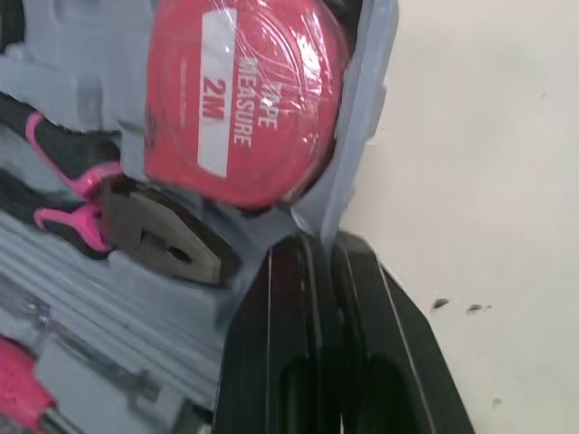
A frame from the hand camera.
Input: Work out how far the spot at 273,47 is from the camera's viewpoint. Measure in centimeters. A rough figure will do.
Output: approx. 8 cm
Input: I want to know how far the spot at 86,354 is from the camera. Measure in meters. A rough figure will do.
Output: approx. 0.13 m
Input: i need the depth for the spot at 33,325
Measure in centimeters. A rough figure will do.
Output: approx. 14 cm
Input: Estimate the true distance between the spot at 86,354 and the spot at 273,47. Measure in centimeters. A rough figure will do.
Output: approx. 13 cm
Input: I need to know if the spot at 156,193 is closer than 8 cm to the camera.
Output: no
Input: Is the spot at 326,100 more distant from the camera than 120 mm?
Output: no
